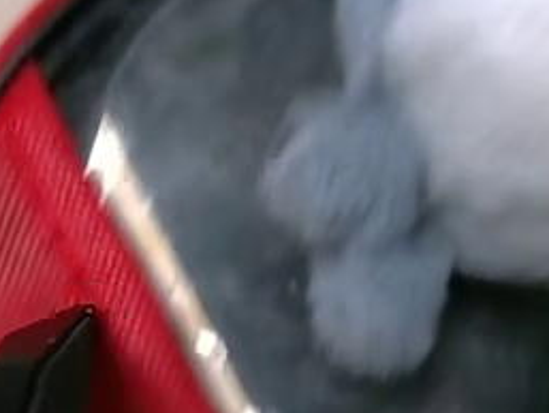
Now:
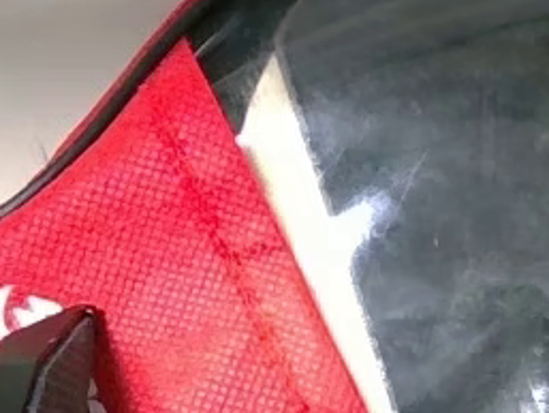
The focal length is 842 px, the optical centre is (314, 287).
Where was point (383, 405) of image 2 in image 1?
out of view
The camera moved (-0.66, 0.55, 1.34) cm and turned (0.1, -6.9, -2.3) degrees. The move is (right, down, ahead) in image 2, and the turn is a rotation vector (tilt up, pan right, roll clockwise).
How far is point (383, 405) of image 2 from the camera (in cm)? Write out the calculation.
Match in image 1: out of view, so can't triangulate
Depth ≈ 13.4 cm
